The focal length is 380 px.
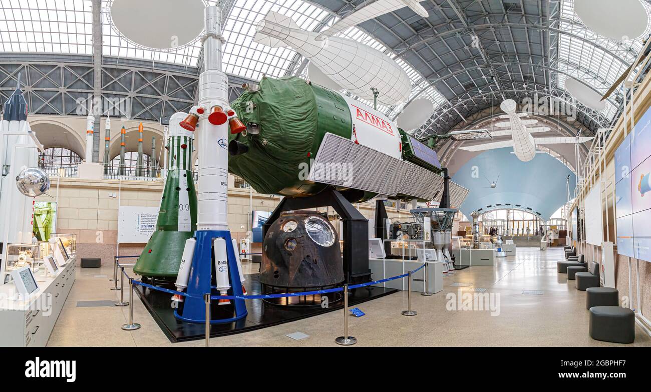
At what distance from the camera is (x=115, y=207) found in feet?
57.6

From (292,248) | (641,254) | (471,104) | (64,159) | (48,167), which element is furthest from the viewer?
(471,104)

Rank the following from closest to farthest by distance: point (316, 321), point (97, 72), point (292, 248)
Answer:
point (316, 321) < point (292, 248) < point (97, 72)

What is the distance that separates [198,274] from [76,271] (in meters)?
11.6

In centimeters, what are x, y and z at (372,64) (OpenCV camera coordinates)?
(160, -449, 1288)

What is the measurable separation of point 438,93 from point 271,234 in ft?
124

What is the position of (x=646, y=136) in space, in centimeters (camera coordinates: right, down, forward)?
(407, -75, 479)

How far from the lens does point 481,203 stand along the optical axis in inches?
1891

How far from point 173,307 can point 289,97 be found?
477 centimetres

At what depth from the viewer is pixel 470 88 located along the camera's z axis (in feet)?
138

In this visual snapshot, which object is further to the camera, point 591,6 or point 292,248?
point 591,6

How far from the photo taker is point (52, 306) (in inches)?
227

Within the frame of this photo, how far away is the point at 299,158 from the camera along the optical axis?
816 centimetres

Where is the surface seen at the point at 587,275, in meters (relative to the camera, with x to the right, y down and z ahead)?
(6.61, 2.00, 9.54)

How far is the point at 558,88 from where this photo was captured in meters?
37.8

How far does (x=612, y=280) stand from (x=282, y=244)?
647 centimetres

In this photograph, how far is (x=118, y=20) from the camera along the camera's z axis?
1627 centimetres

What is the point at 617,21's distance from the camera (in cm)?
1302

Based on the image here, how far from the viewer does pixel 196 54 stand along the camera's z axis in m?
29.5

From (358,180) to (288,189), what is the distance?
69.5 inches

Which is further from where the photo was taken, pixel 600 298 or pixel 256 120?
pixel 256 120

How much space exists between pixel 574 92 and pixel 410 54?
1390 cm

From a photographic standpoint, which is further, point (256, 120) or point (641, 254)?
point (256, 120)
